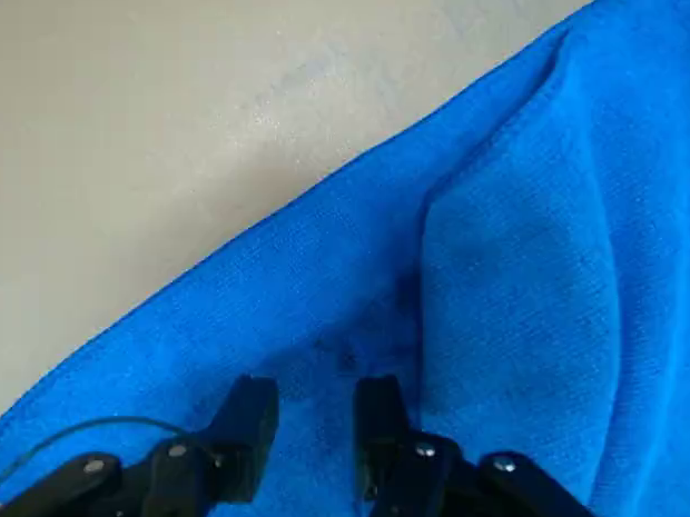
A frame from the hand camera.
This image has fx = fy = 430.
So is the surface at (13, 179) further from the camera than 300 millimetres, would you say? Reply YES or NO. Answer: NO.
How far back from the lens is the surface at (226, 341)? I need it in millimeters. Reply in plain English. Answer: Looks like 172 millimetres.
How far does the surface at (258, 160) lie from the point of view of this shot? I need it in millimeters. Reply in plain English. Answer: It's about 164 millimetres away.
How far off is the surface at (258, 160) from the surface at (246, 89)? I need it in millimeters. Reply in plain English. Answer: 26 millimetres
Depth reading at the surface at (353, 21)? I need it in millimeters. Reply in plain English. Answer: The surface at (353, 21) sits about 156 millimetres away.
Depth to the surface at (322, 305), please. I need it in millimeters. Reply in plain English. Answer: The camera is 170 millimetres from the surface at (322, 305).
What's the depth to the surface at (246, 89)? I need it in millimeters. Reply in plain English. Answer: The depth is 159 millimetres.
